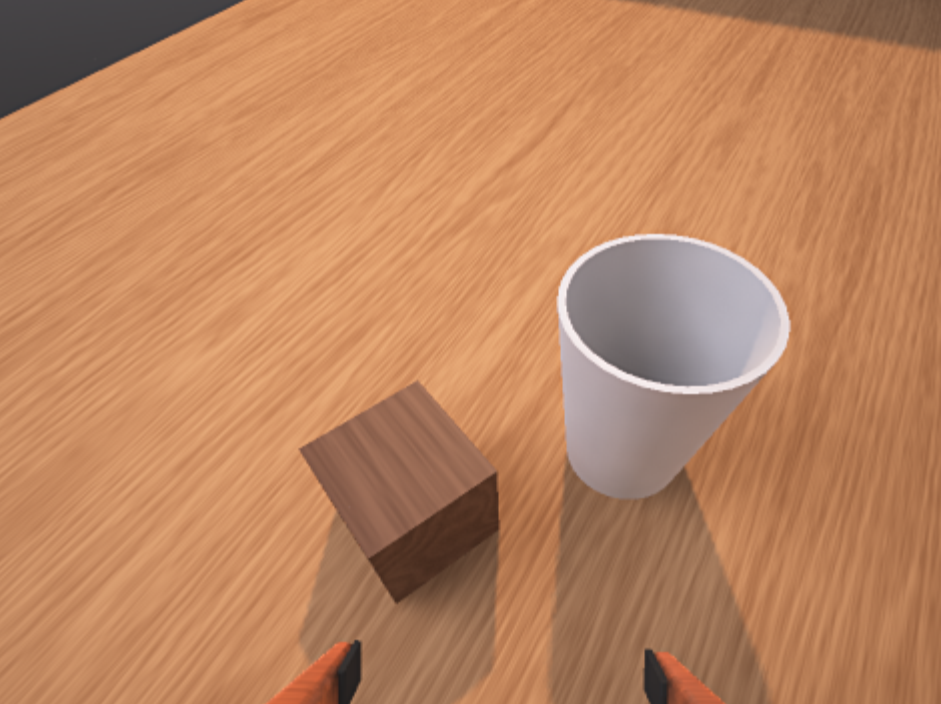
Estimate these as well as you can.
**What is the current distance between the fingertips and the cube at x=407, y=487?
(A) 86 mm (B) 184 mm**
(A)

**What is the lateral distance, with direction, from the gripper tips to the cup at x=661, y=337?
(A) right 74 mm (B) left 74 mm**
(A)

**Exercise: find the lateral displacement from the fingertips to the surface at x=395, y=405.
(A) right 46 mm (B) left 46 mm**
(B)

**For alignment with the surface at x=79, y=661, would you move the gripper left or right?
(A) right (B) left**
(B)

**What up/down adjustment of the end effector, in its own frame, centers it on the cup at x=661, y=337?
(A) up 91 mm (B) down 91 mm**
(A)

**Is the cup at x=661, y=337 beyond where the jaws end up after a 70 mm advance along their pointing direction?
(A) No (B) Yes**
(B)

